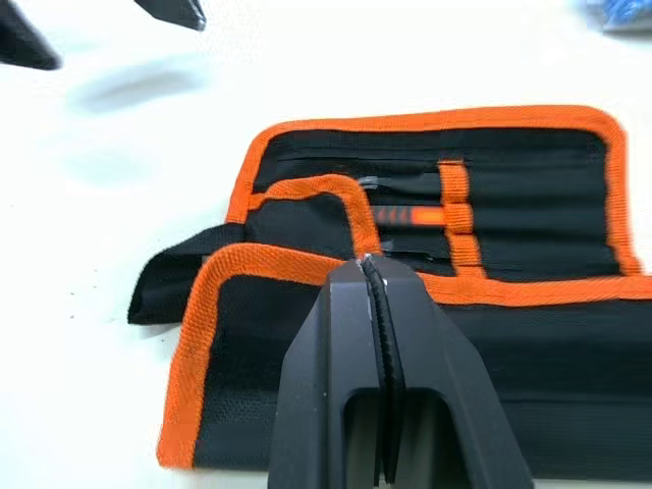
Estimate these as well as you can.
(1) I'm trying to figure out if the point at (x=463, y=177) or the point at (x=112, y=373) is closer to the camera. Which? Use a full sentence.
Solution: The point at (x=463, y=177) and the point at (x=112, y=373) differ in depth, and the closer of them is the point at (x=112, y=373).
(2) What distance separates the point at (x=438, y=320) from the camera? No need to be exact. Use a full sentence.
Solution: In camera coordinates, the point at (x=438, y=320) has a depth of 69mm.
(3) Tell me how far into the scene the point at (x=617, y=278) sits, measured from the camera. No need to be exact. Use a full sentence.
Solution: The depth of the point at (x=617, y=278) is 144mm.
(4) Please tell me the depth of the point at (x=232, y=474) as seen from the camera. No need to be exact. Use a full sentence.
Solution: In this image, the depth of the point at (x=232, y=474) is roughly 117mm.
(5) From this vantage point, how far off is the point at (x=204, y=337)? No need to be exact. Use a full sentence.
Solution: The distance from the camera to the point at (x=204, y=337) comes out to 118mm.
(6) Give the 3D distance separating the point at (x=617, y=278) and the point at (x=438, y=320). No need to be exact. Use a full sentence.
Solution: In the real scene, the point at (x=617, y=278) and the point at (x=438, y=320) are separated by 116mm, point to point.
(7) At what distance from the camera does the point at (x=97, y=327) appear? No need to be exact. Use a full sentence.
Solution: The camera is separated from the point at (x=97, y=327) by 152mm.
